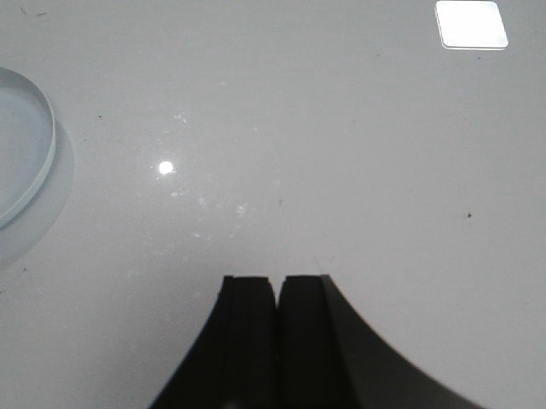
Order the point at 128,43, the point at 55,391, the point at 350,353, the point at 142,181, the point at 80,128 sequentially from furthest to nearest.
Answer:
the point at 128,43, the point at 80,128, the point at 142,181, the point at 55,391, the point at 350,353

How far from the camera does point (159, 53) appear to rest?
417 millimetres

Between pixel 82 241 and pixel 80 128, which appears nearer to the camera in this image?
pixel 82 241

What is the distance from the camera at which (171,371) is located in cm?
28.5

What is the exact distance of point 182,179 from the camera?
35.2cm

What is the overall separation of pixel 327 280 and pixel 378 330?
21.2cm

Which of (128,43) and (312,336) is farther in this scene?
(128,43)

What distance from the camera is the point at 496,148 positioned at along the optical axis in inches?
14.37

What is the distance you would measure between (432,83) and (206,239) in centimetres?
25.6

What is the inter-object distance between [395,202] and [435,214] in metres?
0.032

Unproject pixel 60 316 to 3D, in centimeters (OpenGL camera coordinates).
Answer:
(-14.9, -8.7, -30.1)

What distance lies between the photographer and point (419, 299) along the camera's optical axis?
1.004 ft

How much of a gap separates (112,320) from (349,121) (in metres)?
0.253

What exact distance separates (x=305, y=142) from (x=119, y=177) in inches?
6.33

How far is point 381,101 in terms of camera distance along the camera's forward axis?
0.389m

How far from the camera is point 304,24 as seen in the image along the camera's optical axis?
436 mm

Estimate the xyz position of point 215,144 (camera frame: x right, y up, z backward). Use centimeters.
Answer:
(-4.8, 4.4, -36.8)

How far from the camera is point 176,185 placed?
1.145ft

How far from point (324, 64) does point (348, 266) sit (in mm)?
204

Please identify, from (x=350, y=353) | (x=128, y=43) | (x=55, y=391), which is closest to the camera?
(x=350, y=353)

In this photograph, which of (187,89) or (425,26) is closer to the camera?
(187,89)

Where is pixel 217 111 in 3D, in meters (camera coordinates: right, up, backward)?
(-0.048, 0.076, -0.384)

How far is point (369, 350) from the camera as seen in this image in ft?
0.261
